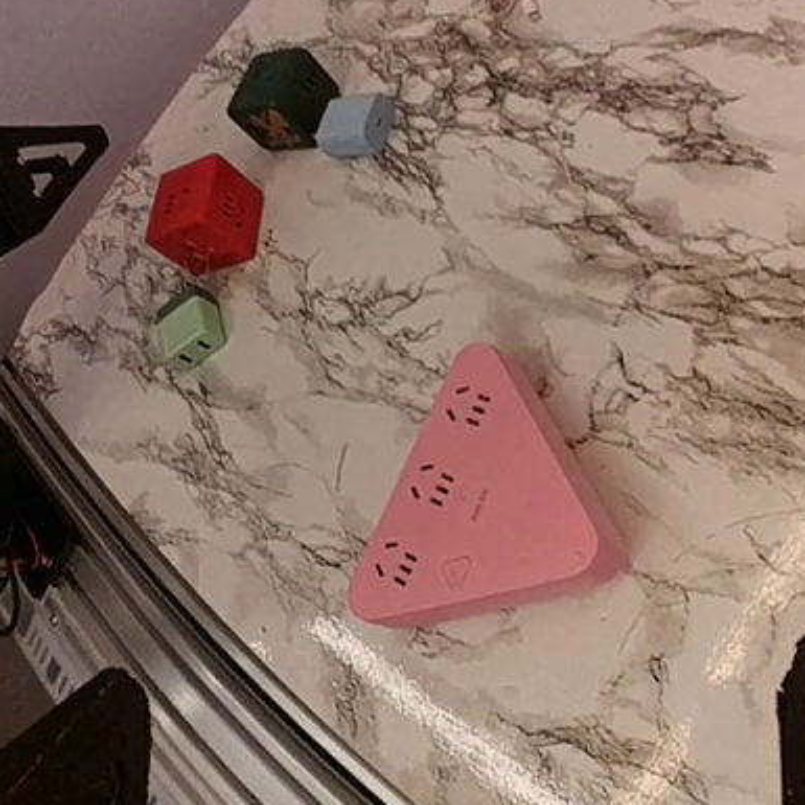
For the fingers to line up with the pink power strip, the hand should shift 0.8 inches right.
Measured from the camera, the pink power strip is 12.4 inches away.
